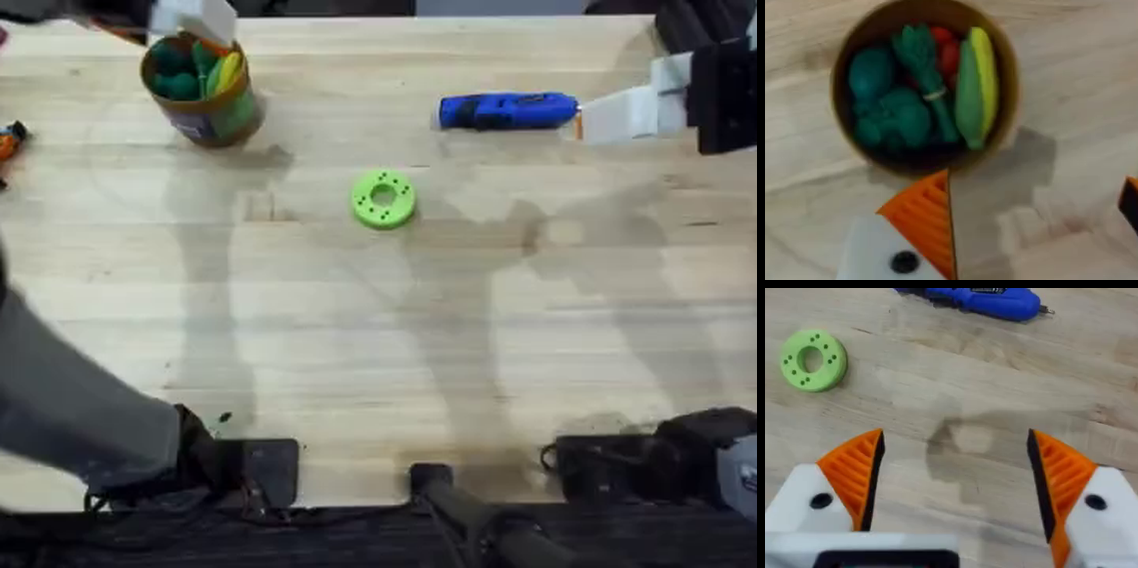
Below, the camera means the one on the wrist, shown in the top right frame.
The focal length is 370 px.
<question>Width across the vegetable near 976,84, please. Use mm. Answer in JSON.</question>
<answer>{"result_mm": 33}</answer>
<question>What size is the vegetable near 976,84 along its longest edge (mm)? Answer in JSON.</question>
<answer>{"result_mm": 96}</answer>
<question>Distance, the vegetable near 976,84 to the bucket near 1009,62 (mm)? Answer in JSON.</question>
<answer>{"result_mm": 35}</answer>
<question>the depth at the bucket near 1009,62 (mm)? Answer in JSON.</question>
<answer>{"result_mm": 295}</answer>
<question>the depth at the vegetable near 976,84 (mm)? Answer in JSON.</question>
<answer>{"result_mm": 285}</answer>
